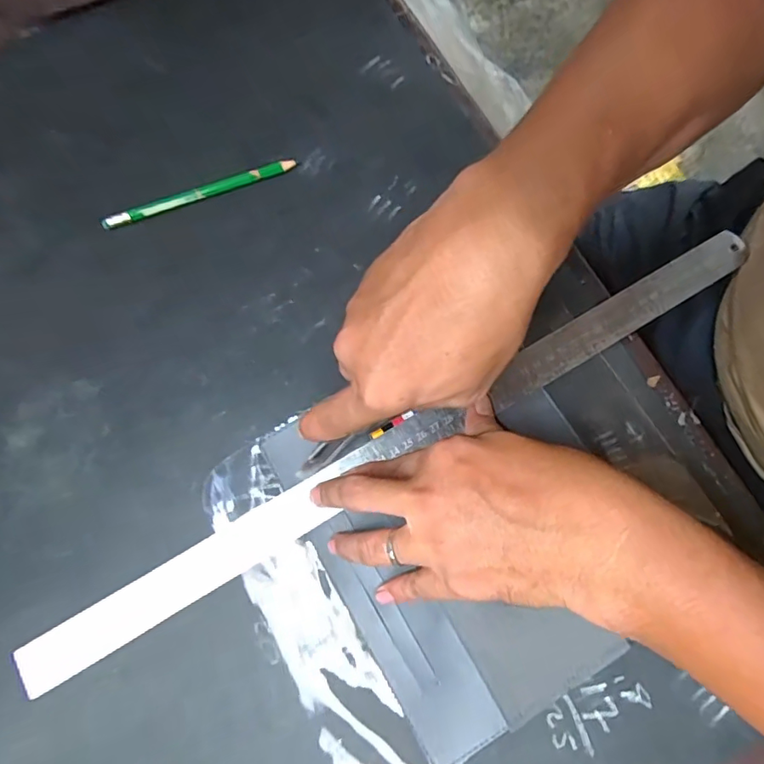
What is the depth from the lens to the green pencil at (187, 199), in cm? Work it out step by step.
Opposite edges: (102, 225), (297, 162)
Real size parallel to the image plane ≈ 14.6 cm
Size in pixels = √((297 − 102)² + (225 − 162)²) = 205 px
Focal length ≈ 530 px
Distance from the camera = focal length × real size / size in pixels = 530 × 14.6 / 205 = 37.7 cm
